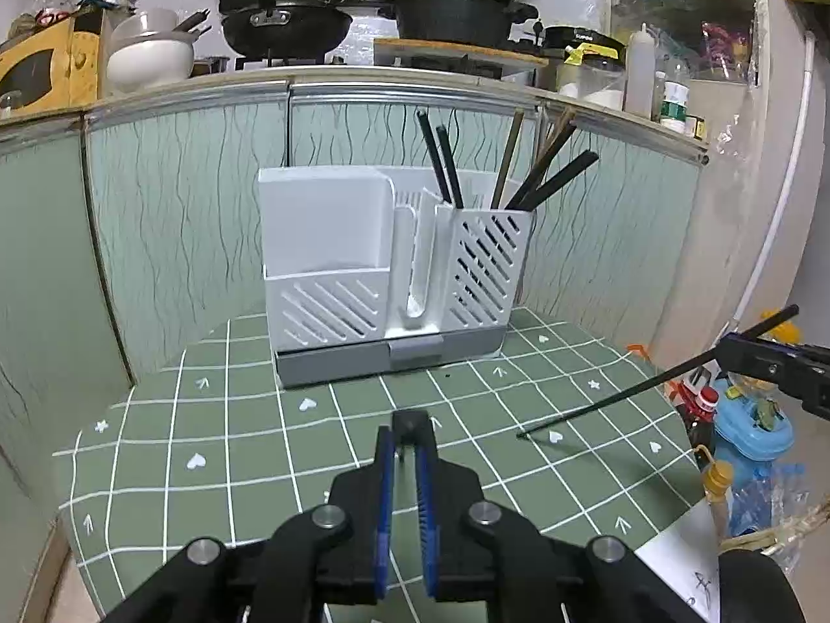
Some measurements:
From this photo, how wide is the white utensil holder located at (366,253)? 165 mm
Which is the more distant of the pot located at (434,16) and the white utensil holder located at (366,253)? the pot
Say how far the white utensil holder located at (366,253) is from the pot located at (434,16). 769 mm
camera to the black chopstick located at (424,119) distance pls 263 mm
